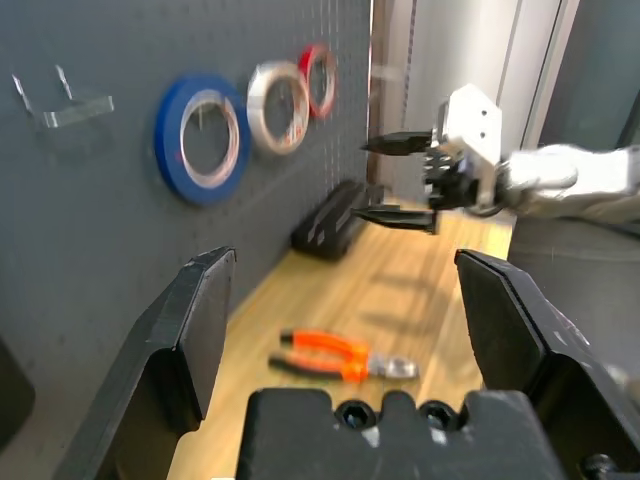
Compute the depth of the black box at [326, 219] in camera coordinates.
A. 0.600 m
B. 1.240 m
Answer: A
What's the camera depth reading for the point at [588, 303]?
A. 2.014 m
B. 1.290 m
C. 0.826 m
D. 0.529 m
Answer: B
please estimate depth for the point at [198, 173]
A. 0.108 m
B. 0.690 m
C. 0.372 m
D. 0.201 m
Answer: C
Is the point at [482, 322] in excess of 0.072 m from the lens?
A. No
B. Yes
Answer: B
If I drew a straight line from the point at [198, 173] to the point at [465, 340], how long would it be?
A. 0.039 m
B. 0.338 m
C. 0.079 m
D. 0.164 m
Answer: B
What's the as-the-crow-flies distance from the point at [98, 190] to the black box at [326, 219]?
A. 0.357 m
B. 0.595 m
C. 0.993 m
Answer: A
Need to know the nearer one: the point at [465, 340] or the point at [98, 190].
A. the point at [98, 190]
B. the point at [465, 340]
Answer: A
